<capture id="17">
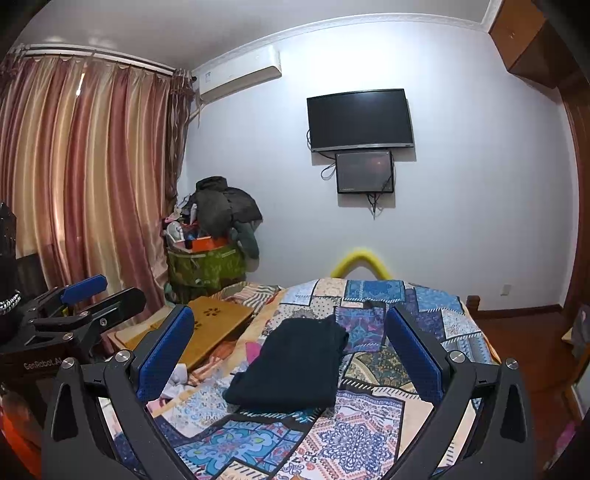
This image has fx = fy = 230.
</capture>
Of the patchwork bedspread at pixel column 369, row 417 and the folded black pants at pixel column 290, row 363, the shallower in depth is the patchwork bedspread.
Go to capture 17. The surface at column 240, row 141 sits 1.82 meters from the camera.
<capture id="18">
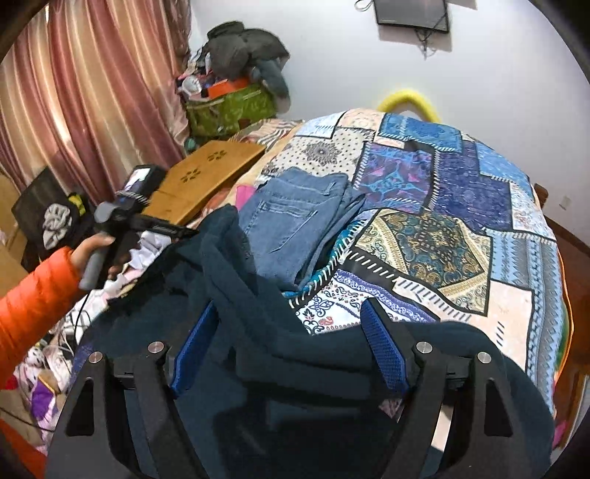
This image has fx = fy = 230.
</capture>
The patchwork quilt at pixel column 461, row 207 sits 0.38 meters from the camera.
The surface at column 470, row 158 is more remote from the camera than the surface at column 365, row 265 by 0.11 meters.
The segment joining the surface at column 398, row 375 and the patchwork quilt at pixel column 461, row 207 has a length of 0.47 meters.
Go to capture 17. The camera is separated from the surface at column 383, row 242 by 1.53 meters.
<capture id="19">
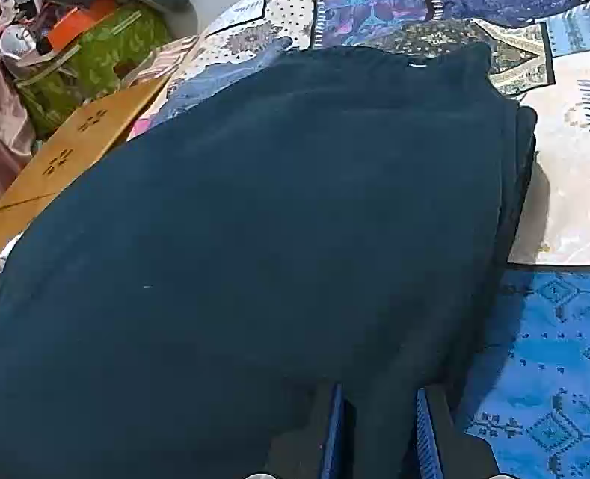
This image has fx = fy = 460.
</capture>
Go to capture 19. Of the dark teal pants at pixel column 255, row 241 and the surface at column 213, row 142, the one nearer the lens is the dark teal pants at pixel column 255, row 241.
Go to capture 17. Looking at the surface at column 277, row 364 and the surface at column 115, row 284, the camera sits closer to the surface at column 277, row 364.
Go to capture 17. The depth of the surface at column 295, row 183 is 1.71 meters.
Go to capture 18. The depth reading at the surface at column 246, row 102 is 1.31 meters.
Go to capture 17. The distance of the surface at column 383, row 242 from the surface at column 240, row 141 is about 1.44 meters.
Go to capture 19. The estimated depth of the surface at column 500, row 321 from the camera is 0.18 meters.
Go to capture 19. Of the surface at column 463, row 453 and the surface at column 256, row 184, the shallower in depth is the surface at column 463, row 453.
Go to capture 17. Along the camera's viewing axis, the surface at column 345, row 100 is 1.35 meters out.
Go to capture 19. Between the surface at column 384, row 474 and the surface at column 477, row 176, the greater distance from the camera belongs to the surface at column 477, row 176.
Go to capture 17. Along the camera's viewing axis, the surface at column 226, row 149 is 1.90 meters out.
